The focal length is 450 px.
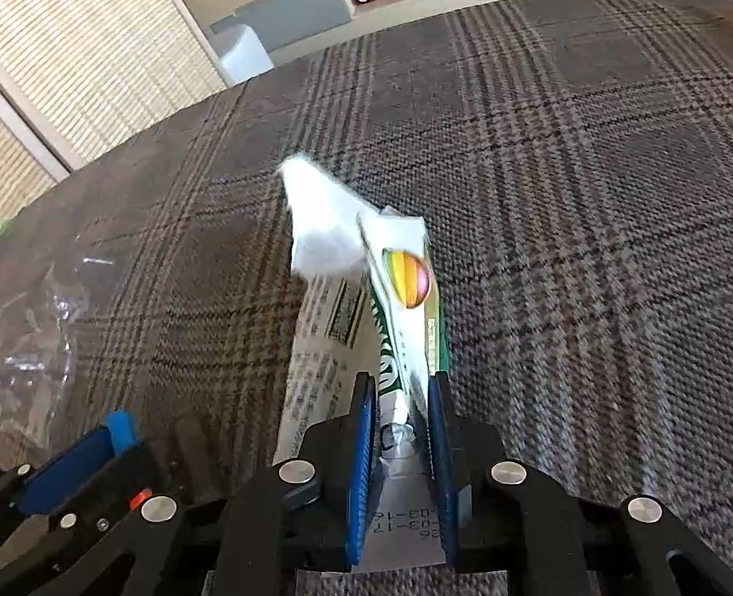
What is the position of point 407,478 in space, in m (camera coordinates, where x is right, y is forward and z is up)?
(0.010, 0.110, -0.047)

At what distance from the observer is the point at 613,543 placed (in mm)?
61

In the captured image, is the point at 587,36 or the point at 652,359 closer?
the point at 652,359

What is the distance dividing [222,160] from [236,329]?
161 mm

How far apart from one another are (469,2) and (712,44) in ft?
3.870

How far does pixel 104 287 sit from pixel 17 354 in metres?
0.131

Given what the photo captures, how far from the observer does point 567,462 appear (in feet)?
0.406

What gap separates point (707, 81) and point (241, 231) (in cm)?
29.1

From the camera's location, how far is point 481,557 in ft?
0.212

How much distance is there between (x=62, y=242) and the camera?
0.377 meters

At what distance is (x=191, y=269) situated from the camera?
0.251 m

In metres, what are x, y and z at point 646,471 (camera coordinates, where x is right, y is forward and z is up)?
(0.085, 0.111, -0.055)

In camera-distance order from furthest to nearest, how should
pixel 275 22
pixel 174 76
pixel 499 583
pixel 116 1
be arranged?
pixel 275 22
pixel 174 76
pixel 116 1
pixel 499 583

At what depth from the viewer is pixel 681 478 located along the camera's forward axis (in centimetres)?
10.5

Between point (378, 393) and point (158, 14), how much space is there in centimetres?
101.3

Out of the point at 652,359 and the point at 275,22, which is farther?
the point at 275,22

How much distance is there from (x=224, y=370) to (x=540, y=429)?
0.139 m

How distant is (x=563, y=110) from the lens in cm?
20.8

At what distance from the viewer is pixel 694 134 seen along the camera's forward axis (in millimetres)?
166

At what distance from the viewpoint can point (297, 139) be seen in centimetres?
28.6

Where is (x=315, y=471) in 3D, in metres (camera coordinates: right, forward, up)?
(-0.010, 0.081, -0.033)

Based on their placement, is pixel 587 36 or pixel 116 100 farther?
pixel 116 100

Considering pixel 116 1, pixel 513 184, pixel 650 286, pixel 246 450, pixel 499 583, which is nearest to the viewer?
pixel 499 583
